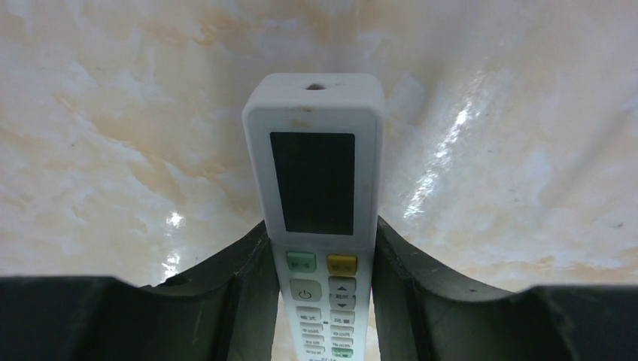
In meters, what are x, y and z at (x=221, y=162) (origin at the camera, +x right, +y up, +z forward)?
(-0.045, 0.008, 0.141)

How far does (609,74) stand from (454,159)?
0.198 ft

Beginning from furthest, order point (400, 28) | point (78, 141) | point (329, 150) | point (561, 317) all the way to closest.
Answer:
point (78, 141) → point (400, 28) → point (329, 150) → point (561, 317)

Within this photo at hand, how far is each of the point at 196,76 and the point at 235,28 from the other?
0.02 metres

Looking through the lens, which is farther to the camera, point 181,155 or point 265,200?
point 181,155

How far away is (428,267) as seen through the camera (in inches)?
3.41

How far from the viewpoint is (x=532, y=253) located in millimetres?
157

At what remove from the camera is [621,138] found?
127 millimetres

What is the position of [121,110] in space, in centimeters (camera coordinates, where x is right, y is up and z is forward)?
(-8.3, 2.8, 13.1)

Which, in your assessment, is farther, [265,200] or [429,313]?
[265,200]

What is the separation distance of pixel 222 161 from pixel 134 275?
9.3 cm

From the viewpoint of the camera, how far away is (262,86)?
9.0 centimetres

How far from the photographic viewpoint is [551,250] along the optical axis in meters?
0.16

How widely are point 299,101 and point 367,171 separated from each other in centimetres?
2.6

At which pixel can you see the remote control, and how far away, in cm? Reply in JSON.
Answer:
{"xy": [314, 150], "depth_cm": 8.6}

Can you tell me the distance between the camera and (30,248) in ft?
0.56

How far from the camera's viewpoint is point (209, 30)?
11.5cm

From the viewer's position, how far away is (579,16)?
10.8 centimetres
